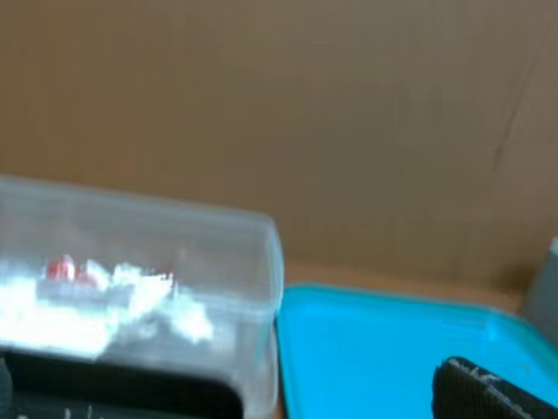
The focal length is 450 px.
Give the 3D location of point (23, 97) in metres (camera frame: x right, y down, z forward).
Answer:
(-0.346, -0.152, 0.567)

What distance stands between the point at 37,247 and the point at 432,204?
516mm

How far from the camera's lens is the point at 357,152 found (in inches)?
24.13

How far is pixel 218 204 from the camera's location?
2.062 feet

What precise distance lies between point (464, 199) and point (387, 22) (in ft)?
0.851

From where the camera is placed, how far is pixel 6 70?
55.5 centimetres

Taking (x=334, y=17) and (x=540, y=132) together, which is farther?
(x=540, y=132)

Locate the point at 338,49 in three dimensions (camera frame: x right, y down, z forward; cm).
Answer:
(7.2, -19.8, 56.8)

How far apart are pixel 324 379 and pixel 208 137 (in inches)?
13.44

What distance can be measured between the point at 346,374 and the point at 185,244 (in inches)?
8.44

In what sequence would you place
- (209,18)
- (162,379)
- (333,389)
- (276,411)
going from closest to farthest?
(162,379) < (276,411) < (333,389) < (209,18)

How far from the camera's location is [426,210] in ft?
2.123

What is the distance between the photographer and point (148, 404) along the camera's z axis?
32.8cm

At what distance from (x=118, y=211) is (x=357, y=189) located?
12.88 inches

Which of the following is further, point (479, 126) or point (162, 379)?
point (479, 126)

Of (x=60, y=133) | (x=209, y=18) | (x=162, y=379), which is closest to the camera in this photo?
(x=162, y=379)

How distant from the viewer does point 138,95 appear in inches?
22.58

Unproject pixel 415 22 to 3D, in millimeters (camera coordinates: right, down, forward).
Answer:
(162, -225, 562)

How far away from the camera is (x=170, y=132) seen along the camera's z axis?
0.591 m

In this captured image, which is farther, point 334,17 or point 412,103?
point 412,103

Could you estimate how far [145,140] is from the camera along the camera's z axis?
0.594 meters

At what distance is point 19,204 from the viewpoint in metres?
0.453

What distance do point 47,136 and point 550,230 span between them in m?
0.718
